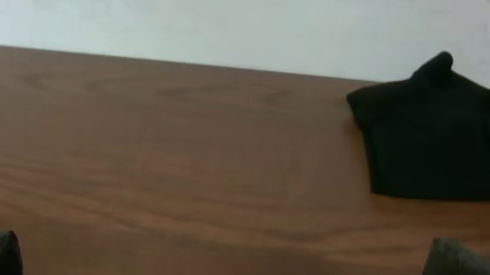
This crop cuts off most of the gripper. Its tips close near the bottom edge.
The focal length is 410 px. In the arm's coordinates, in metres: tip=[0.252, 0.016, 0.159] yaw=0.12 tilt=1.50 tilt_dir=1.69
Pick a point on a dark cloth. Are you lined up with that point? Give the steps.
Dark cloth: pixel (470, 143)
Going straight down, the gripper lands: below the image
Gap right in the image: about 0.243 m
Gap up in the image: about 0.277 m
Image right, in the arm's axes = (cos(yaw), sin(yaw)) = (cos(0.12), sin(0.12)) = (0.993, 0.120)
Image up, in the arm's axes = (-sin(yaw), cos(yaw)) = (-0.120, 0.993)
Move = gap right * image right + gap up * image up = 0.243 * (0.993, 0.120) + 0.277 * (-0.120, 0.993) = (0.208, 0.304) m
Goal = tip + move = (0.252, 0.016) + (0.208, 0.304) = (0.460, 0.320) m
Distance to move = sqrt(0.208^2 + 0.304^2) = 0.368 m
Lined up (within 0.02 m)? 0.368 >= 0.02, so no
